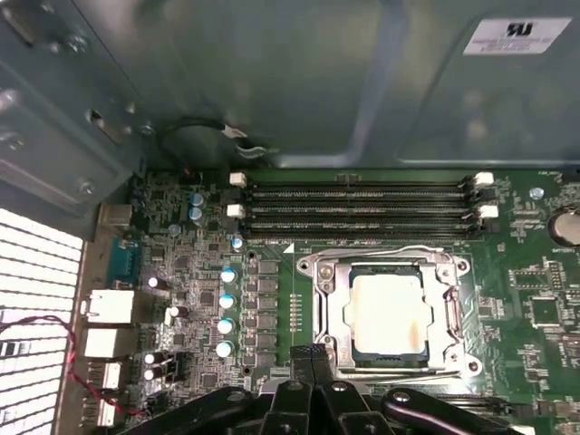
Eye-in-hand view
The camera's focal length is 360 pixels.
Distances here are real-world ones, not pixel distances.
Prompt: The spot at (566, 226) to the spot at (536, 361), how far? Round it.
Response: About 8 cm.

Prompt: Need the closer of the spot at (36, 91) and the spot at (197, 291) to the camera.
Response: The spot at (36, 91).

Prompt: How far is the spot at (496, 289) from the spot at (36, 91)? Round it.
Response: About 24 cm.

Prompt: How far off is the spot at (496, 289) from whoever took this picture? Round it.
Response: About 21 cm.

Prompt: Check whether the distance from the camera to the spot at (566, 226) exceeds 50 cm.
Response: No.

Prompt: What distance is the spot at (165, 194) from the camera at? Round it.
Response: About 23 cm.

Prompt: how far away is the spot at (578, 158) from the camera in this shot
Round it.
Response: About 22 cm.

